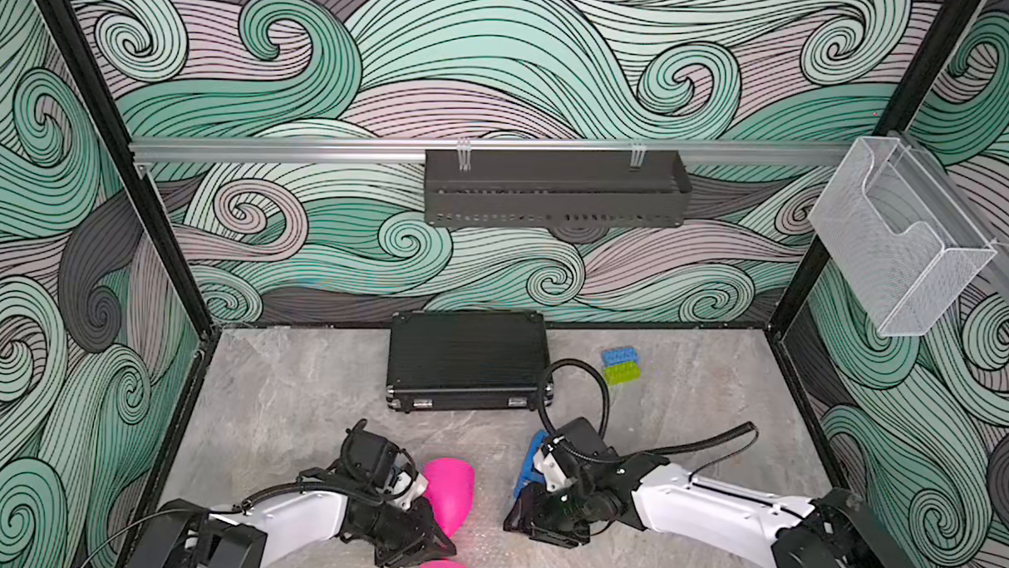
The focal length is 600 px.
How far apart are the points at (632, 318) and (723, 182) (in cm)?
32.9
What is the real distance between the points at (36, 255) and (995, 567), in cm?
131.4
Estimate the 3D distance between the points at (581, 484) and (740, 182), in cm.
63.5
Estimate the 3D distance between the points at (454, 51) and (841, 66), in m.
0.571
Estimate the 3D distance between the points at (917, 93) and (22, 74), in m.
1.238
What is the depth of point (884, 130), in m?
0.932
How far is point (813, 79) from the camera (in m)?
0.900
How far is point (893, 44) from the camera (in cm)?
86.6
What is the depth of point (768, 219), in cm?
110.0
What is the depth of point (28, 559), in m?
0.784
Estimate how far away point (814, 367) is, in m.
1.168
